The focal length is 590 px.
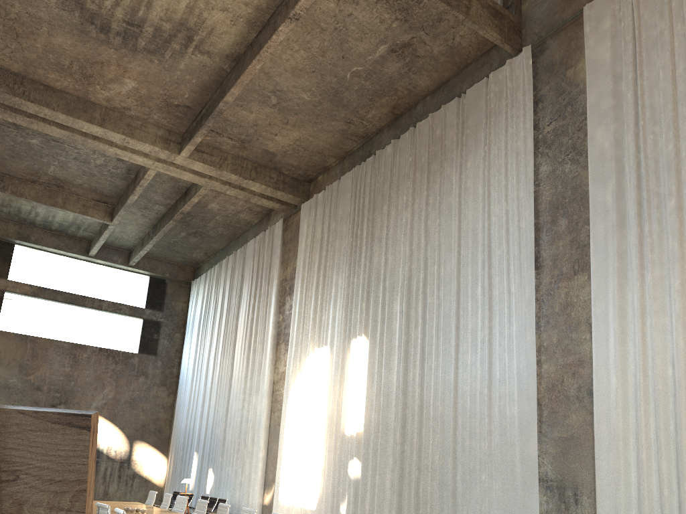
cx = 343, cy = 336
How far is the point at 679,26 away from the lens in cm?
755

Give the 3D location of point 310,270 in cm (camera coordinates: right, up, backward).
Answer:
(-82, 168, -1483)

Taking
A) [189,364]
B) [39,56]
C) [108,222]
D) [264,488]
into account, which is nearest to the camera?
[39,56]

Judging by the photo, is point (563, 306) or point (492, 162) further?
point (492, 162)

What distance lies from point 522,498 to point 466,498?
111cm

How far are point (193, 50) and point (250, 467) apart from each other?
9979 mm

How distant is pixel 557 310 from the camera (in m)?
8.48

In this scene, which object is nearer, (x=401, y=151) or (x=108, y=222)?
(x=401, y=151)

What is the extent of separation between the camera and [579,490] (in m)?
7.65

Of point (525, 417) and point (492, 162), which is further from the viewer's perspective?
point (492, 162)

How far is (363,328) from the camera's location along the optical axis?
40.2 ft

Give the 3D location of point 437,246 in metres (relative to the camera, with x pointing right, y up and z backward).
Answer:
(1.73, 1.64, -10.75)

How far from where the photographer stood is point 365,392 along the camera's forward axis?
1193cm

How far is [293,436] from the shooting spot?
1398 cm

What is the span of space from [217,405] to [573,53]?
1356 centimetres

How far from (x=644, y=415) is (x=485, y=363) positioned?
274 centimetres

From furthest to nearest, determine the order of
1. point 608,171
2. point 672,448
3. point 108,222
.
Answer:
point 108,222
point 608,171
point 672,448

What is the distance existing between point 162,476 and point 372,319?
13544 millimetres

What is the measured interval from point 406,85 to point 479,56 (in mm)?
1579

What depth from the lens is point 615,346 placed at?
24.2ft

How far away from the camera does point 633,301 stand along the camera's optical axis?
24.1 ft

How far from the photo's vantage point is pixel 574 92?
8.99m

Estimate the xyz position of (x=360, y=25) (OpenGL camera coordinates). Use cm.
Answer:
(32, 555, -1048)
